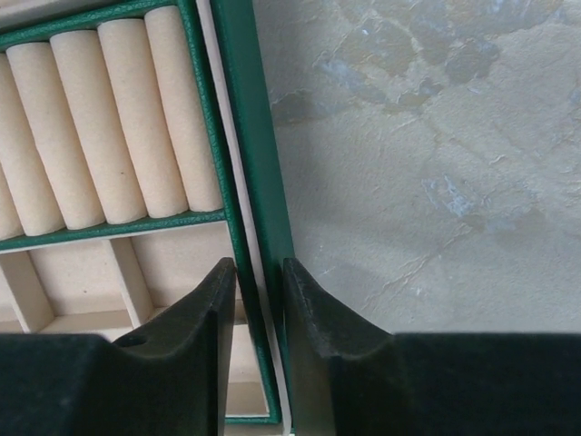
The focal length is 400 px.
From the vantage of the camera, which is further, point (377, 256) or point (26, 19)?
point (377, 256)

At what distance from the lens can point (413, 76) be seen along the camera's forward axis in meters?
0.163

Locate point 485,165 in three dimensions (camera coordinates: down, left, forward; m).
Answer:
(-0.022, -0.082, 0.172)

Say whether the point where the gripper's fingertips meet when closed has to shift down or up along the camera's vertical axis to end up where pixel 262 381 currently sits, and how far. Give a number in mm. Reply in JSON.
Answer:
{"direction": "down", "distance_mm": 44}

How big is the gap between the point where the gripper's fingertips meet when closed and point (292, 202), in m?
0.045

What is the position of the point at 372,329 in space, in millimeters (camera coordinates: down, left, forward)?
(23, -17, 82)

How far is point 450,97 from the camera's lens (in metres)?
0.165

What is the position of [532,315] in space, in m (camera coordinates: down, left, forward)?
(0.046, -0.114, 0.193)

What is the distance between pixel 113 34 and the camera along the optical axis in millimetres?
113

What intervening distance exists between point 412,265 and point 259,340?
3.45 inches

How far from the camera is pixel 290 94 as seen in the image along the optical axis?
169 mm

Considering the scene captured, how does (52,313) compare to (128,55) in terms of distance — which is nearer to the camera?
(128,55)

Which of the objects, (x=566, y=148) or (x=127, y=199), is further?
(x=566, y=148)

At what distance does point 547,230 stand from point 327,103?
0.366 feet

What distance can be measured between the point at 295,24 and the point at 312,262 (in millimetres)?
105

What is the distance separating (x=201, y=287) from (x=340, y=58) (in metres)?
0.110

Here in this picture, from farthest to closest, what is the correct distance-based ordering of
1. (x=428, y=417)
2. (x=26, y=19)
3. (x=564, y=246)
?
1. (x=564, y=246)
2. (x=26, y=19)
3. (x=428, y=417)

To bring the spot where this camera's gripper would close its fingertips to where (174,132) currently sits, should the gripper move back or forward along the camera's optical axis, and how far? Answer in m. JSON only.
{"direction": "back", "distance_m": 0.027}

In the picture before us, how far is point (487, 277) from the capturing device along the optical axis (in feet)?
0.619

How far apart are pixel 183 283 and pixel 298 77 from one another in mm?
98

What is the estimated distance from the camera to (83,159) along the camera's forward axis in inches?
5.09

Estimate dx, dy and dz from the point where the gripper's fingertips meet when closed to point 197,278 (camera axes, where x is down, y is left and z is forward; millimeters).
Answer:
(7, 25, 7)

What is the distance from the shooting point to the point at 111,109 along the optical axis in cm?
12.3

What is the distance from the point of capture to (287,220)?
0.181 metres

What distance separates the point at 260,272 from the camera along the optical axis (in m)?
0.132

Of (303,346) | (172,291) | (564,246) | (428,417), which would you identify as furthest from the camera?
(564,246)

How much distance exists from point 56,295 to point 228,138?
4.40 inches
